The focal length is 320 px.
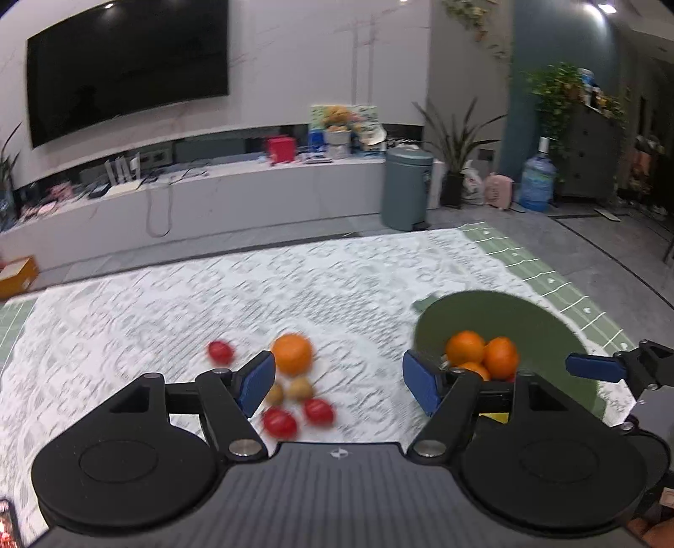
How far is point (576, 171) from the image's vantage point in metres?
2.037

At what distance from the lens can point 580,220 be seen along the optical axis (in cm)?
200.3

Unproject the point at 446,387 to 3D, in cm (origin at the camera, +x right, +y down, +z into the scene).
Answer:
(3.7, 3.6, 9.8)

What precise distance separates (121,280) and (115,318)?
0.362 ft

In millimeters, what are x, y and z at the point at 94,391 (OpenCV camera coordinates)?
(-295, 134, 278)

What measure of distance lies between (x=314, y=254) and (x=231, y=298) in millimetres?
174

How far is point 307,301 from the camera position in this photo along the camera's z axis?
1.454ft

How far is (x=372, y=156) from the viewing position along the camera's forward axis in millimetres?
1670

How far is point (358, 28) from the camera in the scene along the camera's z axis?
4.460 feet

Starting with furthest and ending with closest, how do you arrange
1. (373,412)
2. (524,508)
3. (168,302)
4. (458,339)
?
(168,302) → (458,339) → (373,412) → (524,508)

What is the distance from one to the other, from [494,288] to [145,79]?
66.72 inches

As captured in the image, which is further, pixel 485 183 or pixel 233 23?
pixel 485 183

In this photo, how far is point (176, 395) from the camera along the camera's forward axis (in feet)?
0.279

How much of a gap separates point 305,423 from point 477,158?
235.9 cm

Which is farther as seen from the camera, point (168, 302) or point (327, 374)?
point (168, 302)

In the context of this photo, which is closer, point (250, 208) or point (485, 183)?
point (250, 208)

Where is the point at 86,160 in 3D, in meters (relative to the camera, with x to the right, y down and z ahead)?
(-1.420, -0.681, 1.241)

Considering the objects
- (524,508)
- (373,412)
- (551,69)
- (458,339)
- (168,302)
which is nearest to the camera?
(524,508)

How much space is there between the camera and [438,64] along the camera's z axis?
1.586 meters

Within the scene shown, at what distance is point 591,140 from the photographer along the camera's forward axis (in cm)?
190.1

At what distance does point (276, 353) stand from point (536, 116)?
2.765 meters

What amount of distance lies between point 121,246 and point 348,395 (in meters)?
1.574

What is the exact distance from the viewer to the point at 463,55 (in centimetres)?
157.6
